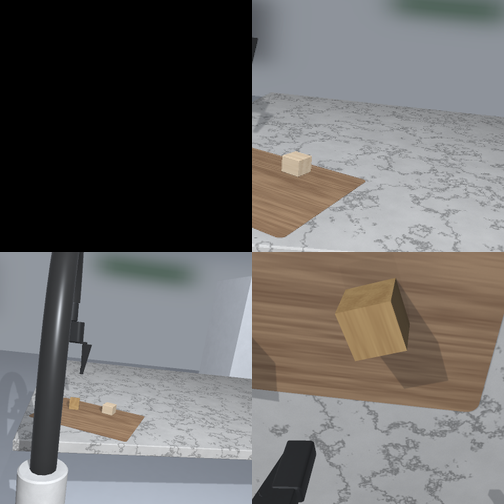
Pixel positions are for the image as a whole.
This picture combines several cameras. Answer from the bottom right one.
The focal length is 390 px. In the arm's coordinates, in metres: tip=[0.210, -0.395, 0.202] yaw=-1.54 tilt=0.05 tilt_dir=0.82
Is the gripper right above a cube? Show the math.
Cube: at (373, 320)
Spot straight below the gripper: (437, 307)
Offset right in the picture ≈ -0.033 m
Offset up in the picture ≈ 0.006 m (measured parallel to the ground, though from here the point appears below the landing spot)
Picture right, in the arm's axes = (cos(yaw), sin(yaw)) = (cos(-1.54), sin(-1.54)) = (0.031, -1.000)
Picture up, in the arm's axes = (-sin(yaw), cos(yaw)) = (1.000, 0.031)
Move = offset right × picture right + offset up × picture up = -0.033 × (0.031, -1.000) + 0.006 × (1.000, 0.031) = (0.005, 0.033) m
Goal = tip + move = (0.210, -0.395) + (0.005, 0.033) = (0.215, -0.362) m
Length of the move = √(0.005² + 0.033²) = 0.033 m
Lined up (within 0.02 m)? 0.033 ≥ 0.02, so no
